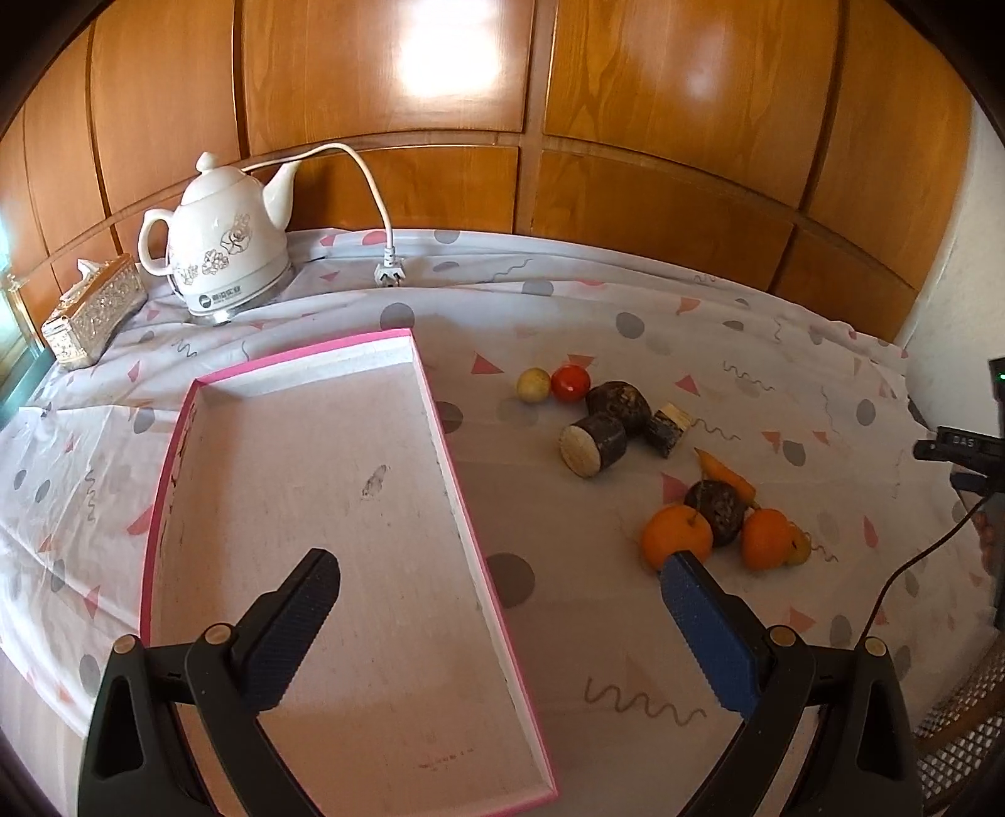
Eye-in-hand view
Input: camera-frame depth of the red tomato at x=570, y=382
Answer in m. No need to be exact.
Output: 0.27 m.
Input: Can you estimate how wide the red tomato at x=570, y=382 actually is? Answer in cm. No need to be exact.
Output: 3 cm.
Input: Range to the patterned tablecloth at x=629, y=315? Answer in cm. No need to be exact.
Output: 36 cm.
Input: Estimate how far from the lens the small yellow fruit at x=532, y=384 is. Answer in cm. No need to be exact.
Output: 27 cm.
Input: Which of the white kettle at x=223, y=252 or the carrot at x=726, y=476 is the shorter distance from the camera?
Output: The carrot.
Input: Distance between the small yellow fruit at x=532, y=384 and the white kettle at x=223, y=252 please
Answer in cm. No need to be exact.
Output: 35 cm.
